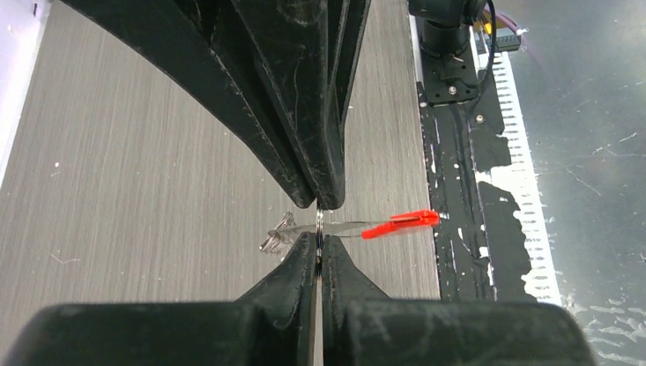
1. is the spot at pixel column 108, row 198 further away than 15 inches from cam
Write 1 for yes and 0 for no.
1
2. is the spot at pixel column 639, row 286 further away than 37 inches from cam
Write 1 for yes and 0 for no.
0
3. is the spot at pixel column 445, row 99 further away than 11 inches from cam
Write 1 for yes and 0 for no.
1
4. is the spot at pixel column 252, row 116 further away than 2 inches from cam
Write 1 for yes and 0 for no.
1
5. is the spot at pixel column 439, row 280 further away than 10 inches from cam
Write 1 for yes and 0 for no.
1
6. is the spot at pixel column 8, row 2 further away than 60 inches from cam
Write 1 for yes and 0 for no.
0
